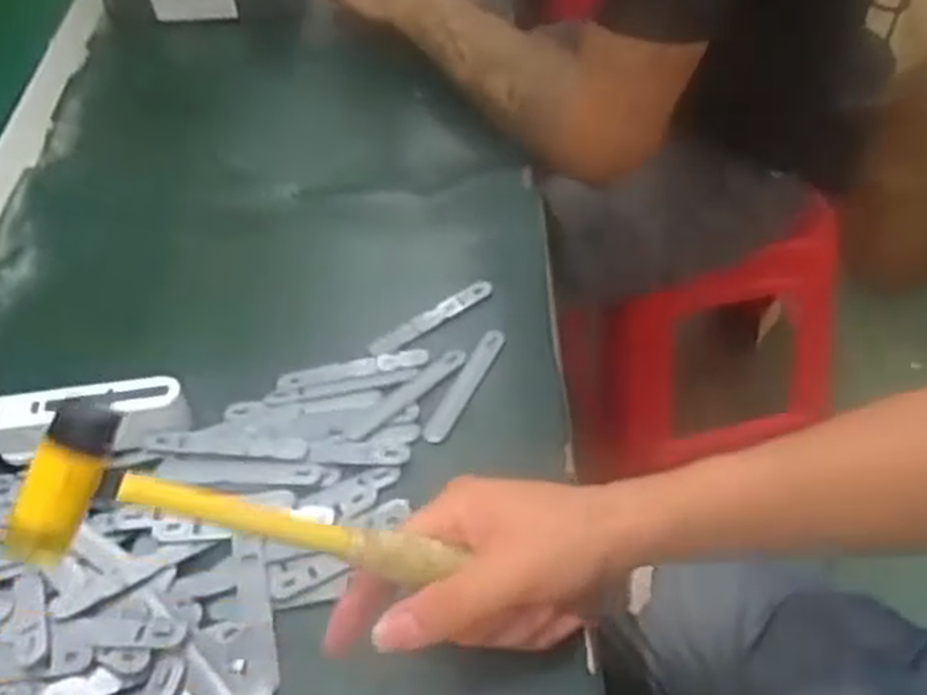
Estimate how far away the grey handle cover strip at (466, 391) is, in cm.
59.3
